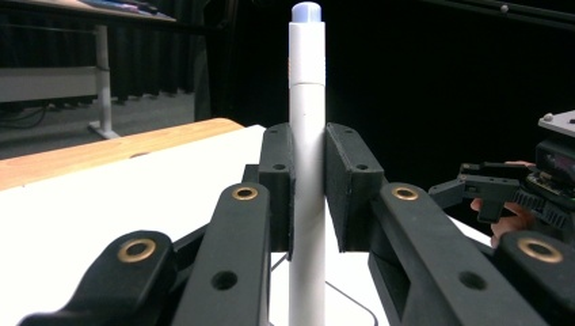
Give the depth of the pen located at [307, 136] relative to the camera. I need it in mm. No need to be exact. Tell me briefly.
The camera is 97 millimeters from the pen located at [307, 136].
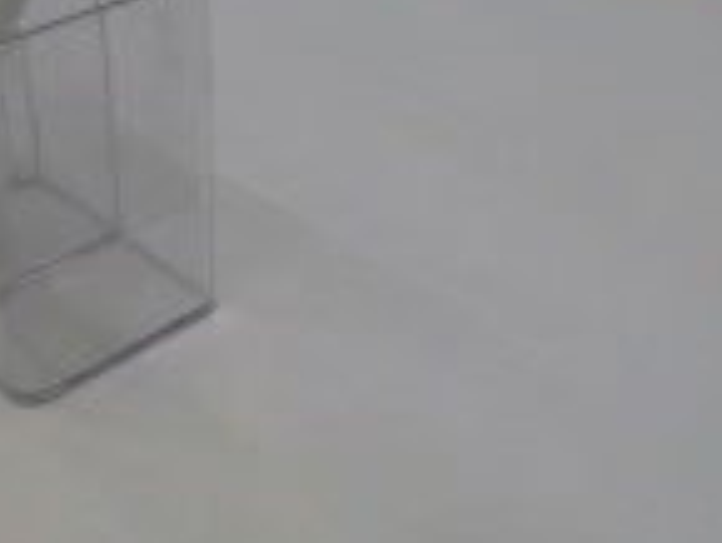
Give the depth of pixel [2, 391] relative to the camera. I need it in mm. No need to be exact. Tell me briefly.
The camera is 232 millimeters from pixel [2, 391].
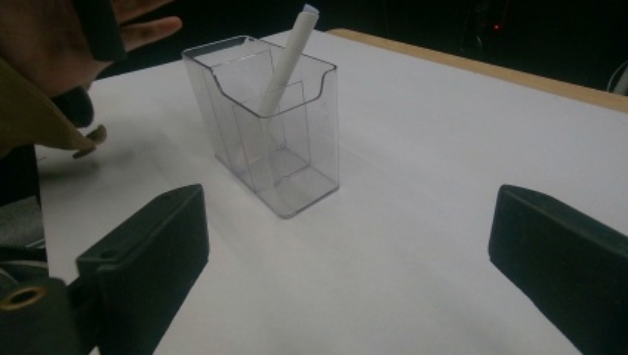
Give the depth of the holder located at [296, 161] relative to the camera. I need it in mm. No need to be exact. Tell me briefly.
The camera is 222 millimeters from the holder located at [296, 161].
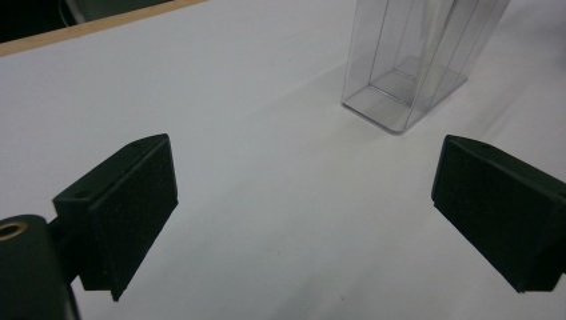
Give the depth of pixel [91, 268] relative to the camera. I need it in mm. No need to be exact. Tell me briefly.
The camera is 62 millimeters from pixel [91, 268].
